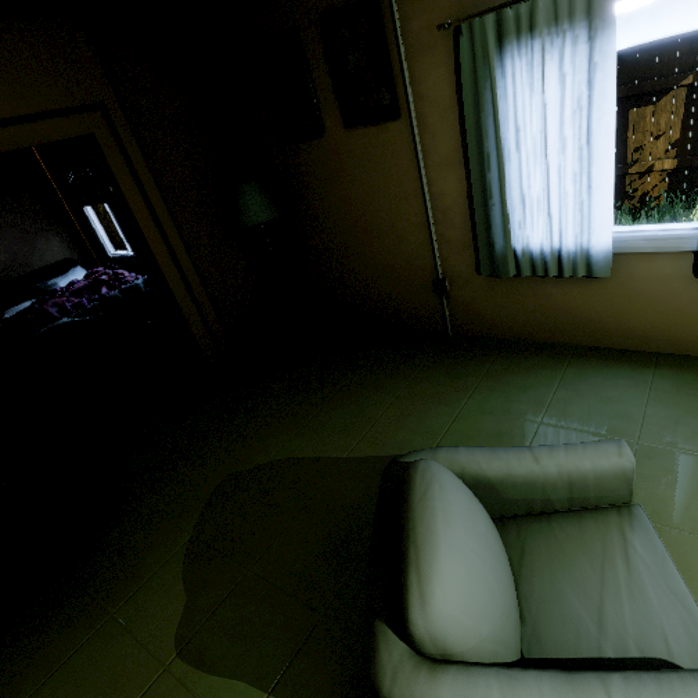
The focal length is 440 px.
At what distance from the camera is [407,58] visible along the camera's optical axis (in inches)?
111

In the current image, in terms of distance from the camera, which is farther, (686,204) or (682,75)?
(686,204)

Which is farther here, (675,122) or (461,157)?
(675,122)

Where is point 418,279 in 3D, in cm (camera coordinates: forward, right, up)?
(367, 59, 58)

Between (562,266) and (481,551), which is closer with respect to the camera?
(481,551)

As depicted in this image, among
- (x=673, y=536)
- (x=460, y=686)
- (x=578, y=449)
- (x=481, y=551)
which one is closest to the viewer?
(x=460, y=686)

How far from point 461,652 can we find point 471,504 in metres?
0.38

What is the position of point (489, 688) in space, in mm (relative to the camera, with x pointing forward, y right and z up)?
(929, 306, -733)

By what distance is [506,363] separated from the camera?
10.4ft

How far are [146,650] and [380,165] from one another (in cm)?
324

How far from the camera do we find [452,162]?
9.82 feet

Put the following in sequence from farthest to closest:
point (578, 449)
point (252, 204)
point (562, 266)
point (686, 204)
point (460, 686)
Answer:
point (686, 204) > point (252, 204) > point (562, 266) > point (578, 449) > point (460, 686)

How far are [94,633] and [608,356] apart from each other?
11.0ft

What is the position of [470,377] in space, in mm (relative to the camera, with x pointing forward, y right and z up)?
(3150, 884, -206)

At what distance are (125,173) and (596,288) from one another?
346 centimetres

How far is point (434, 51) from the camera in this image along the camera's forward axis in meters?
2.71

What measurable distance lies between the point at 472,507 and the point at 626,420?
5.46 ft

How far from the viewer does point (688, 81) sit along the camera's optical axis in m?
5.49

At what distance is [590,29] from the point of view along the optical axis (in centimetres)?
218

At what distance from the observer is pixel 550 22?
2263mm

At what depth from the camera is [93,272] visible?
6.29m

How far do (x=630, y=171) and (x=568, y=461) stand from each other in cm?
666

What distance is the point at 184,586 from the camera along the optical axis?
2277 mm
